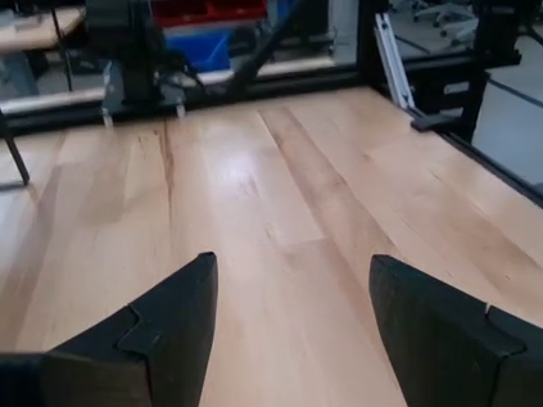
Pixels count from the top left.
Could you estimate how far the point at (443, 330) is from the camera?
0.073 meters
Camera-wise, the point at (375, 27) or the point at (519, 154), which is closer?
The point at (375, 27)
Depth reading at the point at (421, 285)?
0.085 meters
Check: the point at (480, 337) nearer than 0.034 meters to camera? Return a boolean.
False
